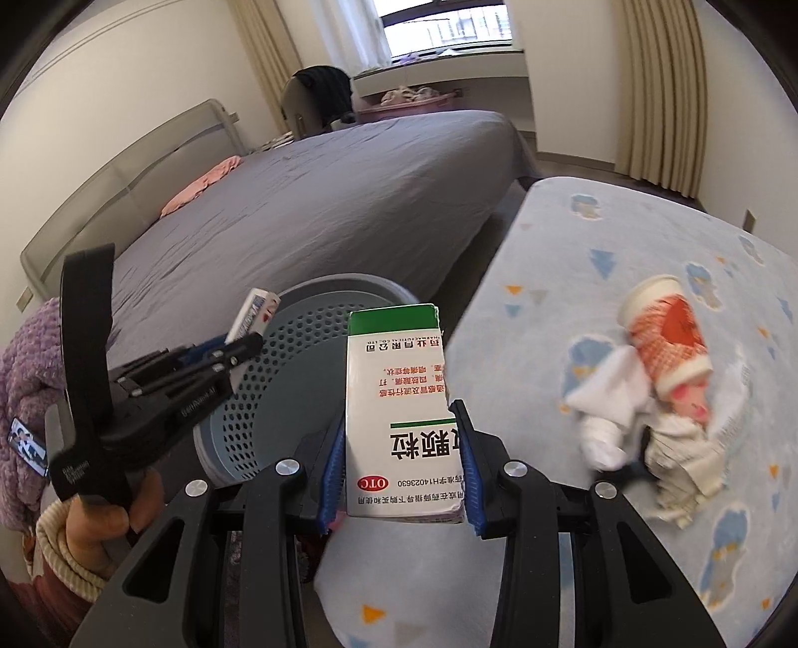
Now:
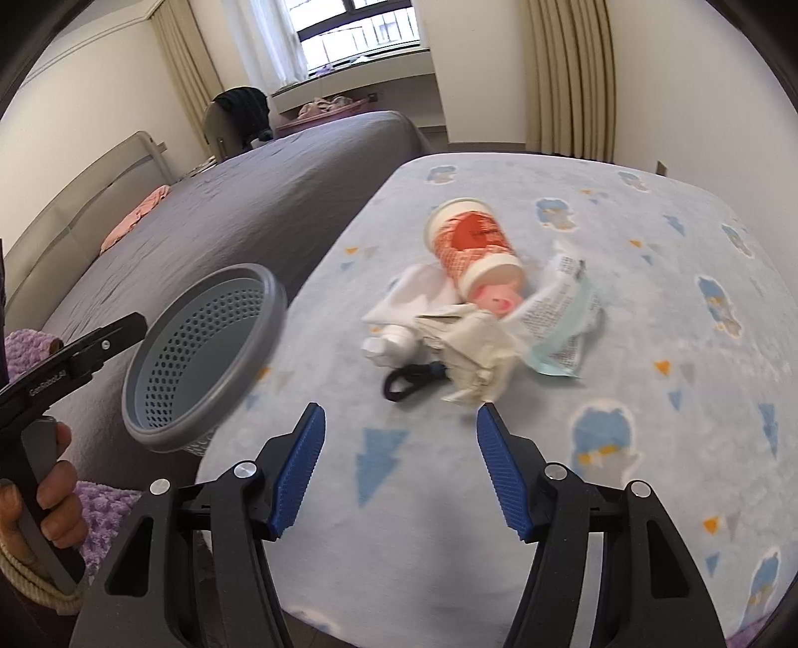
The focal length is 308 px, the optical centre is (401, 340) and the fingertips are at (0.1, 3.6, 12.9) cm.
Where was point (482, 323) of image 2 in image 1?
[715, 454]
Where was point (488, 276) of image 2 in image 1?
[692, 379]
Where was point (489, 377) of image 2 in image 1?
[702, 502]
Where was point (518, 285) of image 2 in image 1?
[705, 387]
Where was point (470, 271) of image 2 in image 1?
[679, 371]
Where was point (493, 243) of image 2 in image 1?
[697, 340]
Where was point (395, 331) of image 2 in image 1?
[606, 427]
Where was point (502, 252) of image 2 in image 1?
[704, 353]
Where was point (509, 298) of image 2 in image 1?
[703, 405]
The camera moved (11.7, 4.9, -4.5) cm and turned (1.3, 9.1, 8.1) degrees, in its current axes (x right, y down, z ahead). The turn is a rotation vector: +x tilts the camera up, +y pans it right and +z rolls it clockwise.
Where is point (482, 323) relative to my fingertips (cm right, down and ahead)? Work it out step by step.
Match in image 1: (715, 454)
Lens distortion: too large to triangulate
Depth ≈ 15.5 cm
Right of the camera = (x - centre x) · depth / focal length = (482 - 401) · 15.5 / 308 = 4.1 cm
Down from the camera = (y - centre y) · depth / focal length = (323 - 340) · 15.5 / 308 = -0.9 cm
From the fingertips = (right, down, depth) - fingertips = (4.1, -0.9, 15.5) - (0.1, 3.6, 12.9) = (4.0, -4.5, 2.6) cm
Between the fingers? no
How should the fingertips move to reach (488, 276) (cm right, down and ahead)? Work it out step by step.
Match in image 1: (692, 379)
Lens distortion: too large to triangulate
Depth ≈ 21.3 cm
Right of the camera ≈ 6.3 cm
Down from the camera ≈ -4.6 cm
From the fingertips = (right, down, depth) - fingertips = (6.3, -4.6, 21.3) - (0.1, 3.6, 12.9) = (6.2, -8.2, 8.4) cm
Between the fingers? no
